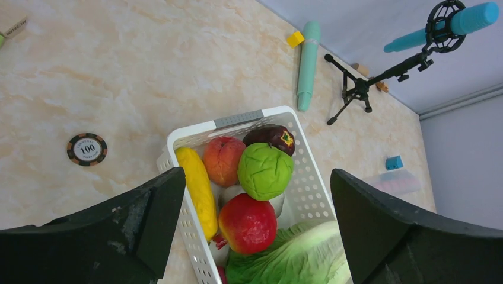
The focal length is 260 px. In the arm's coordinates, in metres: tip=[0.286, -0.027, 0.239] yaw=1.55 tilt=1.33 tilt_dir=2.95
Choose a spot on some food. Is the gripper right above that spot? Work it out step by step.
Food: at (187, 157)
Where the gripper would land: (154, 215)
Offset right in the picture ≈ 0.017 m
Offset up in the picture ≈ 0.065 m
Picture right, in the arm's axes = (cos(yaw), sin(yaw)) = (cos(1.55), sin(1.55)) = (0.021, 1.000)
Picture up, in the arm's axes = (-sin(yaw), cos(yaw)) = (-1.000, 0.021)
Move = offset right · picture right + offset up · picture up = 0.017 · (0.021, 1.000) + 0.065 · (-1.000, 0.021) = (-0.065, 0.018) m
Goal = tip + move = (0.286, -0.027) + (-0.065, 0.018) = (0.221, -0.009) m
Length of the move = √((-0.065)² + 0.018²) = 0.067 m
Lined up (within 0.02 m)? 0.067 ≥ 0.02, so no
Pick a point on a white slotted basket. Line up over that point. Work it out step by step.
White slotted basket: at (308, 205)
Where the gripper would land: (154, 215)
Offset right in the picture ≈ 0.228 m
Offset up in the picture ≈ 0.028 m
Picture right, in the arm's axes = (cos(yaw), sin(yaw)) = (cos(1.55), sin(1.55)) = (0.021, 1.000)
Picture up, in the arm's axes = (-sin(yaw), cos(yaw)) = (-1.000, 0.021)
Move = offset right · picture right + offset up · picture up = 0.228 · (0.021, 1.000) + 0.028 · (-1.000, 0.021) = (-0.023, 0.229) m
Goal = tip + move = (0.286, -0.027) + (-0.023, 0.229) = (0.263, 0.202) m
Length of the move = √((-0.023)² + 0.229²) = 0.230 m
Lined up before the move (within 0.02 m)? 0.230 ≥ 0.02, so no
